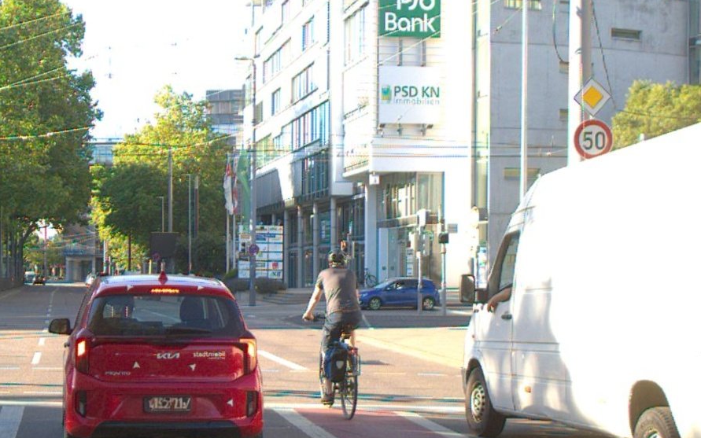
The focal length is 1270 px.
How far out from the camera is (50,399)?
579 inches

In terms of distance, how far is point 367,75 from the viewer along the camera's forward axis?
2860 inches

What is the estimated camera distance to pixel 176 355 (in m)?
9.76

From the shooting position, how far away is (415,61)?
240ft

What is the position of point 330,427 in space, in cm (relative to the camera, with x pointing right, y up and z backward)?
(-21, -201, -1285)

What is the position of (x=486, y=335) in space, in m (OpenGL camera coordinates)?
(1.34, -1.11, -12.85)

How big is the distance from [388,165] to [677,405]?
210ft

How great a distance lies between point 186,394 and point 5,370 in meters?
9.91

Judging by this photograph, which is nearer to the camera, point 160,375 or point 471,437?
point 160,375

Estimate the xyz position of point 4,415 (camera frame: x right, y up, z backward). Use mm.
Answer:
(-3623, -1959, -12974)

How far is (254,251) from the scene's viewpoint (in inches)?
2562

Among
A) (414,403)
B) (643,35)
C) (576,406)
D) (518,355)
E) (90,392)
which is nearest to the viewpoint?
(90,392)

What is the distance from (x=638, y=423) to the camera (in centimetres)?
955

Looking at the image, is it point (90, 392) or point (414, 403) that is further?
point (414, 403)

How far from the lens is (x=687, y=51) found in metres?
74.1

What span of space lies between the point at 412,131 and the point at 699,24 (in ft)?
55.0

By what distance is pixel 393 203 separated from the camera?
256ft

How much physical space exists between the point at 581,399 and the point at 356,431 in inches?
105

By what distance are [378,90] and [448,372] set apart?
52.1 m

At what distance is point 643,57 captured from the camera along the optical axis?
7241cm

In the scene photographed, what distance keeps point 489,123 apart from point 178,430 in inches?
2352

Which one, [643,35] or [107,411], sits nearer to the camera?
[107,411]

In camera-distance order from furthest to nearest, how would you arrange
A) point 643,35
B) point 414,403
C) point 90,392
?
1. point 643,35
2. point 414,403
3. point 90,392
